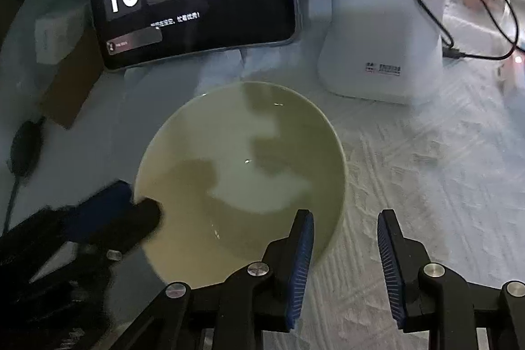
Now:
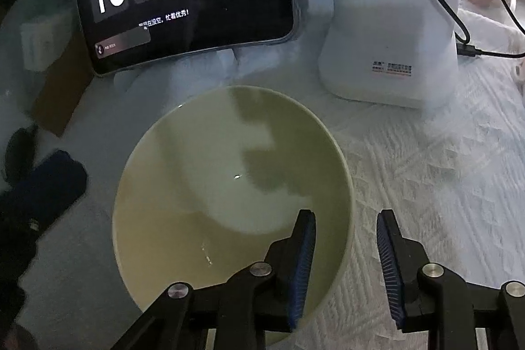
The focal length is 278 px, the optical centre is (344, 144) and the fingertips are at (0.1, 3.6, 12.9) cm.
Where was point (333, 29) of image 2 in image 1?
[331, 33]
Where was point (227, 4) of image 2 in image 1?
[235, 9]
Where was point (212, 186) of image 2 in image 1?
[221, 172]
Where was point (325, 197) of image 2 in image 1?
[322, 181]
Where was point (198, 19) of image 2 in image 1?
[208, 21]
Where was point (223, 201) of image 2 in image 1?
[231, 184]
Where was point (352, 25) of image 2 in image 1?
[348, 31]
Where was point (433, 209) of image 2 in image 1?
[417, 193]
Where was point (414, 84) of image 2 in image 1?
[402, 83]
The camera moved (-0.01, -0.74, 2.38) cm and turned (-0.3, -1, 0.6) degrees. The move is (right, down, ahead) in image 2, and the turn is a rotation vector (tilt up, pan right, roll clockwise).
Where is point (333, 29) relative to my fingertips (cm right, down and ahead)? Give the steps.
Same point in image 1: (331, 33)
Lens distortion: small
Corrected for the turn = (331, 33) rotated by (0.3, 1, -0.6) degrees = (335, 32)
Parallax in y = 32 - 29 = 3 px, too small to triangulate
Depth: about 20.5 cm
Right of the camera: about -0.9 cm
Down from the camera: about -9.1 cm
Offset = (right, down, depth) - fingertips = (-0.9, -9.1, 20.5) - (0.1, 3.6, 12.9) = (-1.0, -12.7, 7.6) cm
Is that point where the fingertips would close? no
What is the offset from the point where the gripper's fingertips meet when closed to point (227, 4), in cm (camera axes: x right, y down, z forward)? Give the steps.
Same point in image 1: (235, 9)
Lens distortion: too large to triangulate
Depth: about 18.4 cm
Right of the camera: about -9.2 cm
Down from the camera: about -10.9 cm
Offset = (right, down, depth) - fingertips = (-9.2, -10.9, 18.4) - (0.1, 3.6, 12.9) = (-9.3, -14.5, 5.5) cm
Is that point where the fingertips would close? no
